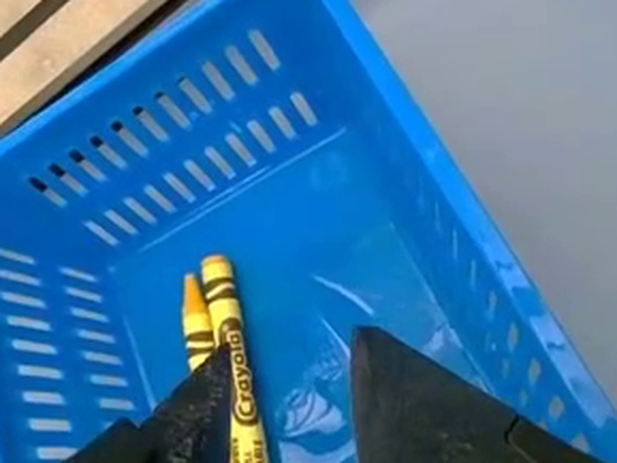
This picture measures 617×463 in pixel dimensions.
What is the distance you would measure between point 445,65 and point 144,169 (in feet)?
0.297

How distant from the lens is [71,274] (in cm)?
20.0

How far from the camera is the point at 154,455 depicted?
0.064m

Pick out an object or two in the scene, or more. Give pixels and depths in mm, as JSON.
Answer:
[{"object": "blue tray", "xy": [165, 171], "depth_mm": 194}]

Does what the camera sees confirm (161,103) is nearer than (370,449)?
No

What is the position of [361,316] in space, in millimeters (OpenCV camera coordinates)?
(13, 22, 184)

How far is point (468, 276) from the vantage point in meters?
0.141

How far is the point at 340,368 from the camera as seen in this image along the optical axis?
181 mm

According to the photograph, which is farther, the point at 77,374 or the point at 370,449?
the point at 77,374

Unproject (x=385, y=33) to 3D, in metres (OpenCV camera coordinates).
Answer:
(0.022, -0.060, 0.215)

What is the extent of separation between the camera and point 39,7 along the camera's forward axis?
1.492 m

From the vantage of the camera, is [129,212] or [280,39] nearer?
[280,39]

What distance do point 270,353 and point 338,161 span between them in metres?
0.058

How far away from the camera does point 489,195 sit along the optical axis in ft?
0.616

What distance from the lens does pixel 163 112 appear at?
0.178 m

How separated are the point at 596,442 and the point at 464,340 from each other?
6.3 centimetres

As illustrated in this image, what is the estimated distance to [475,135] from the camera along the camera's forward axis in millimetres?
194

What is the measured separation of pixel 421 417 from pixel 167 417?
27 millimetres
